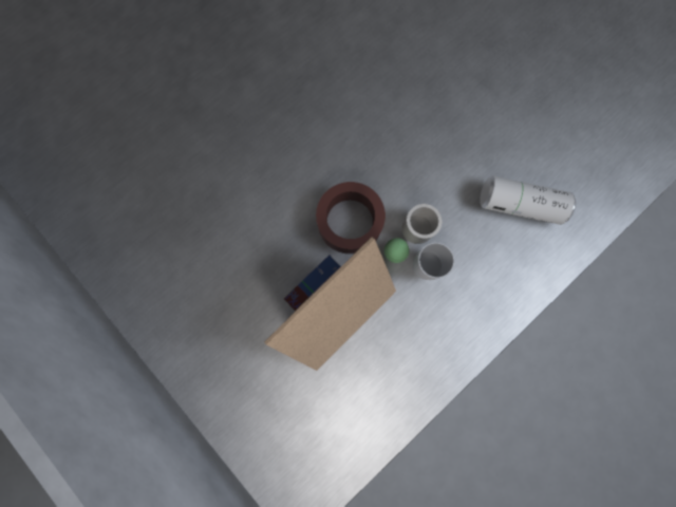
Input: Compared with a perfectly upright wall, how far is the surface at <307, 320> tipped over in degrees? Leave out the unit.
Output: 23
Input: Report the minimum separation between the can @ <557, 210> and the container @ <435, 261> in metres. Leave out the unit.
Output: 0.104
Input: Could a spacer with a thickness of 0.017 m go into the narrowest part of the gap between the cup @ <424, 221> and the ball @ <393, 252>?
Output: no
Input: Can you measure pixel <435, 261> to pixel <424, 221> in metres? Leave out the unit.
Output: 0.070
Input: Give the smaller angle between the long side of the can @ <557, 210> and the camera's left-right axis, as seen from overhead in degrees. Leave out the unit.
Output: 13
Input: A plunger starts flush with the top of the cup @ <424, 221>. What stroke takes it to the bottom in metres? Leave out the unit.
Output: 0.047
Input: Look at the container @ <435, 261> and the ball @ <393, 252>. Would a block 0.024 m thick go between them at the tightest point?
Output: no
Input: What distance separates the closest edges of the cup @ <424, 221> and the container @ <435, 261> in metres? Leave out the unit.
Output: 0.011
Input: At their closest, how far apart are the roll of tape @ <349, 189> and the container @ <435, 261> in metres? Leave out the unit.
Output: 0.065
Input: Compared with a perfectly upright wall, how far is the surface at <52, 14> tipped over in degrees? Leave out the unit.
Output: 90
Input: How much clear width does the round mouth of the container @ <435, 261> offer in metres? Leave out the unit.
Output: 0.050
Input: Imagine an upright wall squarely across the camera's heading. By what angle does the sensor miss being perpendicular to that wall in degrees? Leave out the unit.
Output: 9
